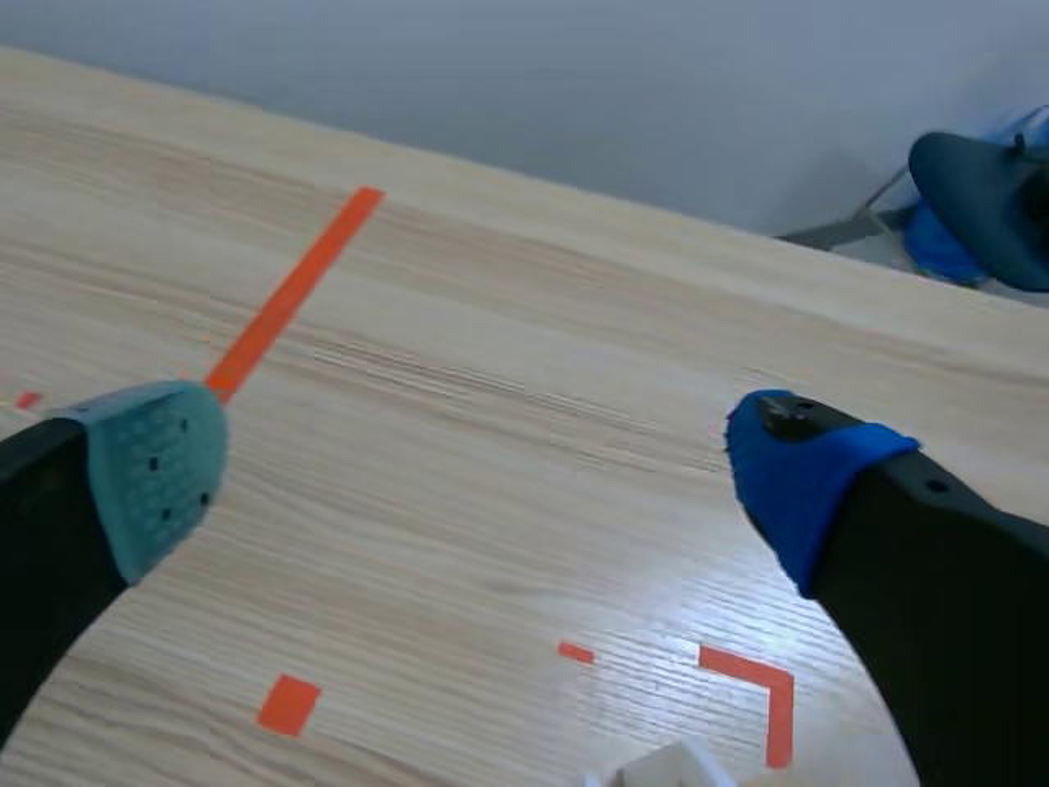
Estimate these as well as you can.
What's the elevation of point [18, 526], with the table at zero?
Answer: 21.3 cm
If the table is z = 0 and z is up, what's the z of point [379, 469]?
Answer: 0.0 cm
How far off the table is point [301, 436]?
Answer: 0.0 cm
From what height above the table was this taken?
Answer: 29.0 cm
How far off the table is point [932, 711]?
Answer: 21.4 cm
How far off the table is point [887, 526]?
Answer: 22.2 cm
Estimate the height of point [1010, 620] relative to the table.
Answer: 23.2 cm
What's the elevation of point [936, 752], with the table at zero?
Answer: 21.2 cm
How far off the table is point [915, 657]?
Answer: 21.6 cm
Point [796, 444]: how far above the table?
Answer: 21.5 cm
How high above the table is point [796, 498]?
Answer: 21.1 cm
